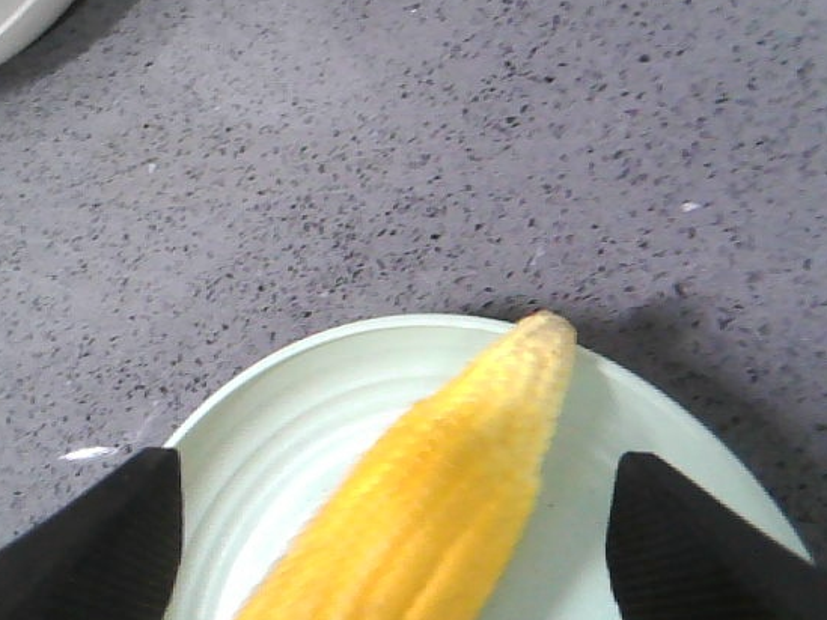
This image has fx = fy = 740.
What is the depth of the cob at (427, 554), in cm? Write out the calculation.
True size ≈ 3.9 cm
Edges: (340, 487), (484, 599)
Size in pixels = √((484 - 340)² + (599 - 487)²) = 182 px
Depth = focal length × true size / size in pixels = 740 × 3.9 / 182 = 15.9 cm
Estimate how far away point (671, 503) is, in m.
0.10
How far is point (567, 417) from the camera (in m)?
0.18
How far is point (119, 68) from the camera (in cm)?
28.3
